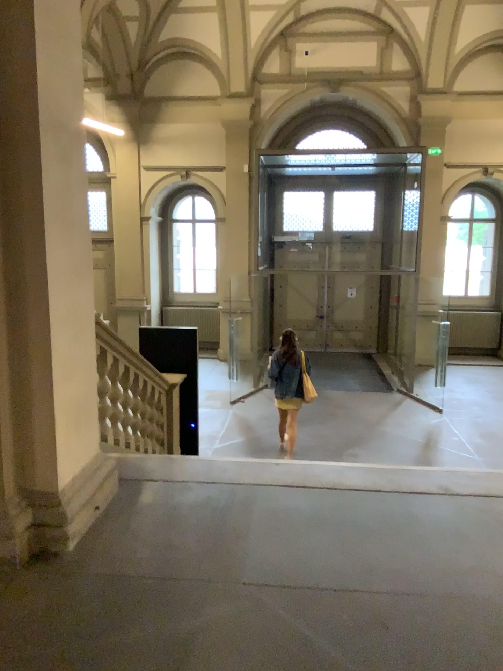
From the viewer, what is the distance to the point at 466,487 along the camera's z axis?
11.0ft

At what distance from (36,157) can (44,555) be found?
1.88m

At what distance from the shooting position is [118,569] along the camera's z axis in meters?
2.54

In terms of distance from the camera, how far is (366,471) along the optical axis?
11.8 feet

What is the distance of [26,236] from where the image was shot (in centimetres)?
258

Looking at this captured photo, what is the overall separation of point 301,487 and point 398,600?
1.12 meters

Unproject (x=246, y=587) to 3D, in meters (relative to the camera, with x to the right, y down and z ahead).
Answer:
(-0.03, 1.11, 2.41)

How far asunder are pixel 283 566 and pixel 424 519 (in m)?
0.92

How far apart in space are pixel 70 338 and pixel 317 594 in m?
1.70

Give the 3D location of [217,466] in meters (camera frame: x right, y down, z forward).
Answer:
(-0.24, 0.89, 3.70)

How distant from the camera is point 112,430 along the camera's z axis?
465cm

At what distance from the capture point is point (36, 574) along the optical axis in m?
2.50

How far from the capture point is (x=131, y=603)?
2.29m

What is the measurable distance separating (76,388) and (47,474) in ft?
1.52

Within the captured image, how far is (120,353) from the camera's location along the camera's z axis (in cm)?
447

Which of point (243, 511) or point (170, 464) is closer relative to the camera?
point (243, 511)

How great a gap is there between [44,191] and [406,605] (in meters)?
2.44

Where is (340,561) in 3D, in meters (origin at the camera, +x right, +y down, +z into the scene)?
(0.42, 1.08, 2.61)

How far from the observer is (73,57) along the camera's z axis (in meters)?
2.56
